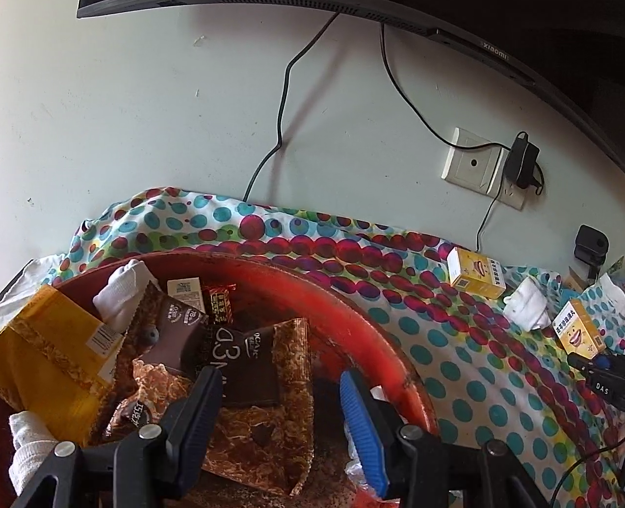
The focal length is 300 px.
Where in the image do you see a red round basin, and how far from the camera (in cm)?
(386,345), 21.8 cm

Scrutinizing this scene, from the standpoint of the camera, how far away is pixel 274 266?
0.276m

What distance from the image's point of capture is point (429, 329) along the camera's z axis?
30.1cm

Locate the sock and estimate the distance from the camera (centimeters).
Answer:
[526, 302], 33.0 centimeters

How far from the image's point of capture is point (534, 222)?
0.452 m

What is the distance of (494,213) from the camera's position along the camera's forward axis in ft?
1.467

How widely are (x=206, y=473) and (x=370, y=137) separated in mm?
416

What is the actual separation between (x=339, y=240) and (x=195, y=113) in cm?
26.6

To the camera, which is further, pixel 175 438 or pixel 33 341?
pixel 33 341

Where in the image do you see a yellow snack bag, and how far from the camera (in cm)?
(44, 361), 12.7 cm

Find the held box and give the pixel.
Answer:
(577, 332)

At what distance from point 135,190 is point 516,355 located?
1.946 ft

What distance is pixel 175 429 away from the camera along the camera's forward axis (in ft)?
0.219

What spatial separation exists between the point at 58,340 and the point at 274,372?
5.92 inches

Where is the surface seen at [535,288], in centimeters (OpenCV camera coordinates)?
(31.5, 3.6, 33.6)

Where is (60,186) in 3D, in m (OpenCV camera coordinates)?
(-0.448, -0.143, 0.394)

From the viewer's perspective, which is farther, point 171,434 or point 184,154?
point 184,154

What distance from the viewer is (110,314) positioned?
19.4 cm

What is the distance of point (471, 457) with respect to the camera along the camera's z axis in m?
0.062

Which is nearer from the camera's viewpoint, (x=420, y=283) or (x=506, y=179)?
(x=420, y=283)

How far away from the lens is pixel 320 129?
0.387 meters
